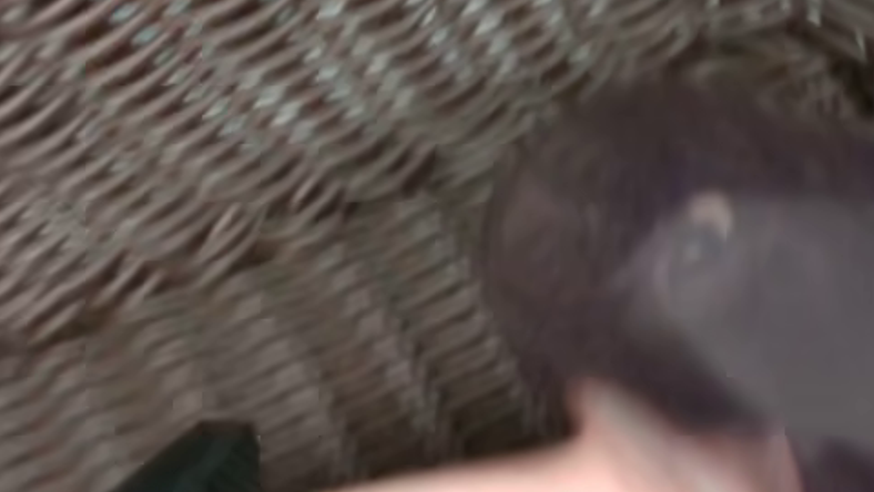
* **sideways move to the dark basket seen at (335, 101):** 4.5 cm to the left
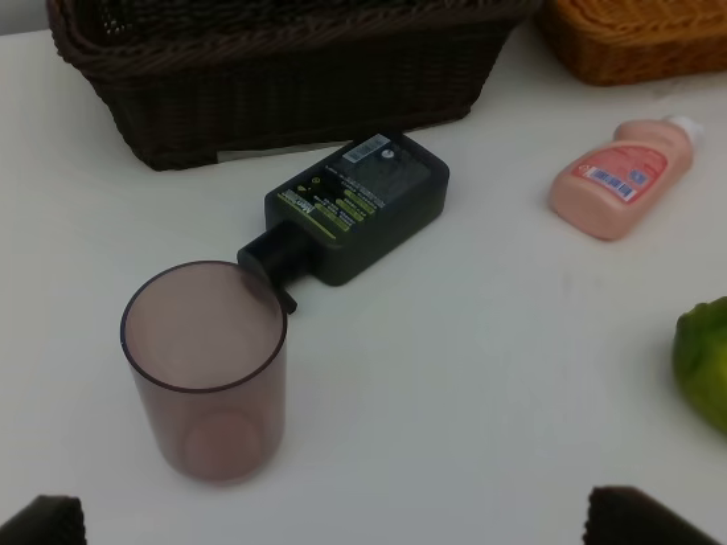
* **sideways move to the cup seen at (205, 369):** 5.4 cm to the left
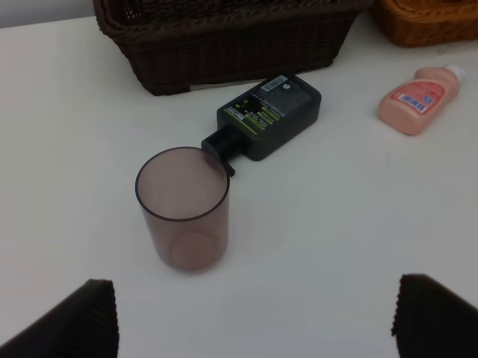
* **sideways move to the dark basket seen at (225, 52):** 2.1 cm to the left
